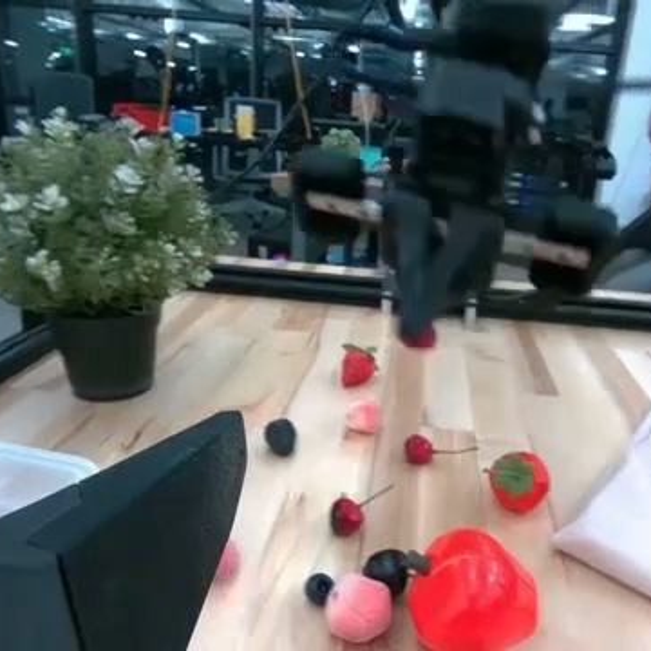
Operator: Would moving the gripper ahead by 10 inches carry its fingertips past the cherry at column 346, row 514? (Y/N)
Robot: Y
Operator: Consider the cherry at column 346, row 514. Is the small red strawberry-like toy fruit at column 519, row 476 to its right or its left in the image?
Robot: Right
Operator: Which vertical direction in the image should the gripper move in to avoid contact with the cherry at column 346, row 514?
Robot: Up
